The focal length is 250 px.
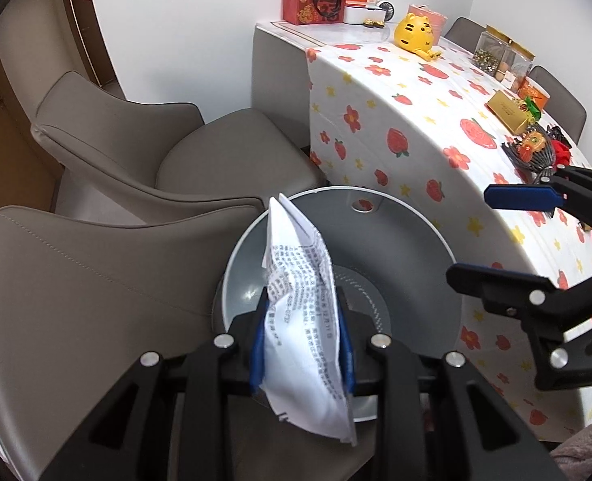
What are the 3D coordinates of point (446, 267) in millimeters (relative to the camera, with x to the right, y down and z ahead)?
(154, 29, 221)

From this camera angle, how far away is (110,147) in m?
0.38

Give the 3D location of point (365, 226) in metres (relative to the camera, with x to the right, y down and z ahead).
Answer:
(0.086, -0.017, 0.301)

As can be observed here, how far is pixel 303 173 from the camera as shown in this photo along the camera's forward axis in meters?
0.64

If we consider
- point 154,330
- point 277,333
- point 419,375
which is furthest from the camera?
point 154,330

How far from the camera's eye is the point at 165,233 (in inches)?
13.56

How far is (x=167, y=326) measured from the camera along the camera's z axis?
29.4 centimetres

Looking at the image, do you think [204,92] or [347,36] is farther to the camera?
[204,92]

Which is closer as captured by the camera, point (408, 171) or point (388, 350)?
point (388, 350)

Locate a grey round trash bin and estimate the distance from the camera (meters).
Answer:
(403,254), 0.291 meters

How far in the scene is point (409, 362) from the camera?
2.49 inches

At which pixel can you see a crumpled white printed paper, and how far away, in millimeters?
(301,327), 91 millimeters

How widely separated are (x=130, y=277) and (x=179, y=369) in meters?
0.25

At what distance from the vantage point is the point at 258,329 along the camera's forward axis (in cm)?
8.7

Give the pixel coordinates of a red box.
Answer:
(313, 2)

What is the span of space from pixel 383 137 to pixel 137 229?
41.4cm

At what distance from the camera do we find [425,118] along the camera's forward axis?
0.31m

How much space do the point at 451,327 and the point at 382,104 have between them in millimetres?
334

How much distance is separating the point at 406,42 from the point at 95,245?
77.8cm

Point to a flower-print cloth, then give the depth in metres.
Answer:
(422,104), 0.332 metres

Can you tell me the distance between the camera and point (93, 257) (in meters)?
0.21
